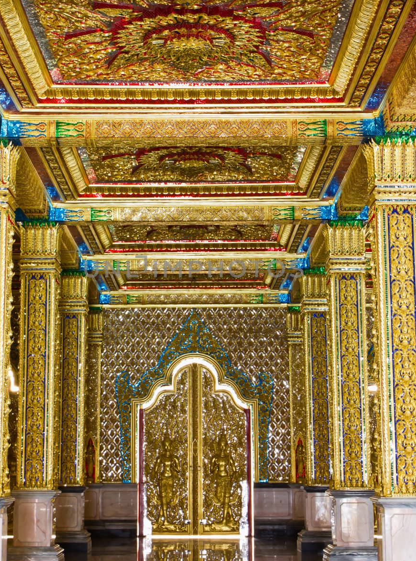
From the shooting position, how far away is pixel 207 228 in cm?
1306

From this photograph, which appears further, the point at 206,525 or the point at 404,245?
the point at 206,525

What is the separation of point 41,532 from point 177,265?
5.27m

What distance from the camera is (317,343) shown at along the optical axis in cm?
1355

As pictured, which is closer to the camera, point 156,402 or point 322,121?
point 322,121

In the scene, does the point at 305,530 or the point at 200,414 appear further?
the point at 200,414

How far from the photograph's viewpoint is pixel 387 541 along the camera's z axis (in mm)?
7703

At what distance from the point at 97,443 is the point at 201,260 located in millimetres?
4267

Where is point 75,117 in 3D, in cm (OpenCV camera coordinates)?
(-124, -152, 846)

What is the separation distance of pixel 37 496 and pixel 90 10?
5938 mm

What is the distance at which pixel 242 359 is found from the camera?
16.8 meters

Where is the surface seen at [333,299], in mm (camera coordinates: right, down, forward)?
(1513, 230, 11041)

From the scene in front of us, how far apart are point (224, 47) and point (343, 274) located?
439 cm

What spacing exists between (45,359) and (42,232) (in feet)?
5.04

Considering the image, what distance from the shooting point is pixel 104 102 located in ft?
27.3

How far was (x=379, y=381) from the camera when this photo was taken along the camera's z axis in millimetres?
7952

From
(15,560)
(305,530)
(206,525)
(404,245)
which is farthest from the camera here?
(206,525)

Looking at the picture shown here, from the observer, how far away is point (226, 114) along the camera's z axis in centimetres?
836

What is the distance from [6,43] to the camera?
6962 mm

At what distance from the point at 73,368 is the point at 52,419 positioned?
2938mm

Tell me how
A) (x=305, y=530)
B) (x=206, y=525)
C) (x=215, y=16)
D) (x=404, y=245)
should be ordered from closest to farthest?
1. (x=215, y=16)
2. (x=404, y=245)
3. (x=305, y=530)
4. (x=206, y=525)

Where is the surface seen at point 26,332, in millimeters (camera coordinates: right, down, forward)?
(-2141, 618, 10725)

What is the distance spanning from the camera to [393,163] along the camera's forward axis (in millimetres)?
8344
